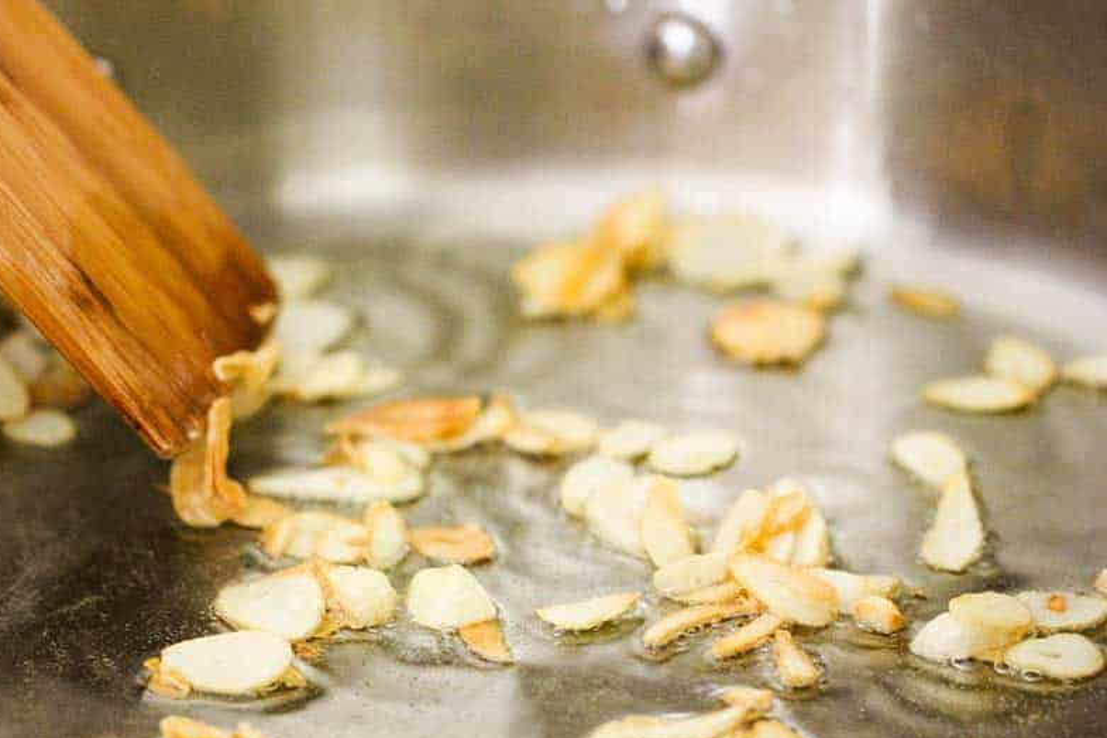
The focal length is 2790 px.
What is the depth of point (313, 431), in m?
0.389
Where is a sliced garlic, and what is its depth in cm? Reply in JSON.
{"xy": [339, 486], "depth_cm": 37.0}
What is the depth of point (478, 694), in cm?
33.0
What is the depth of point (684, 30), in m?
0.448
